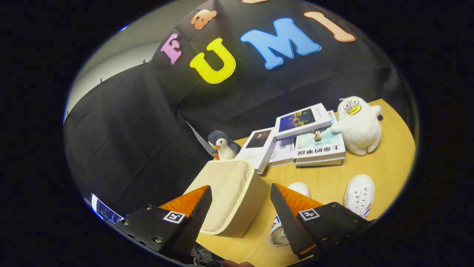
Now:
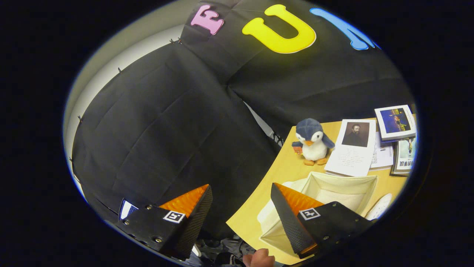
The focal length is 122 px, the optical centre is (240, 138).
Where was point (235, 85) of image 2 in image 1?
[182, 109]
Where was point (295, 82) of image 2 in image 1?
[222, 106]
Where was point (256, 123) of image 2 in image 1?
[197, 141]
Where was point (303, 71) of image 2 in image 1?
[227, 97]
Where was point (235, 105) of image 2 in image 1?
[180, 125]
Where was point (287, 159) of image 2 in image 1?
hidden
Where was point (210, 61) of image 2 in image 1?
[167, 87]
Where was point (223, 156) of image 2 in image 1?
[169, 167]
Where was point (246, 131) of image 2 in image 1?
[188, 148]
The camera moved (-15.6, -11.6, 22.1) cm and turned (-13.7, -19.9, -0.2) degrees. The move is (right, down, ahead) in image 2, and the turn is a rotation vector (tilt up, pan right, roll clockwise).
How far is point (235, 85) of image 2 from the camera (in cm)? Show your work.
Match in image 1: (182, 109)
Lens distortion: too large to triangulate
Depth ≈ 91.8 cm
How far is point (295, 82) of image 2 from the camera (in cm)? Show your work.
Match in image 1: (222, 106)
Lens distortion: too large to triangulate
Depth ≈ 58.5 cm
